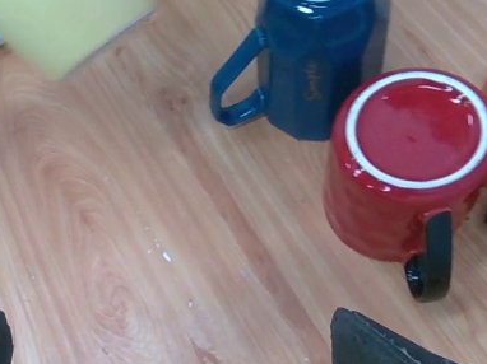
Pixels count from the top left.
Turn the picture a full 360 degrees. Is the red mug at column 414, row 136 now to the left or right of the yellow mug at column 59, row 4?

Right.

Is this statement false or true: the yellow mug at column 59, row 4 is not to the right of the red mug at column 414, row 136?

True.

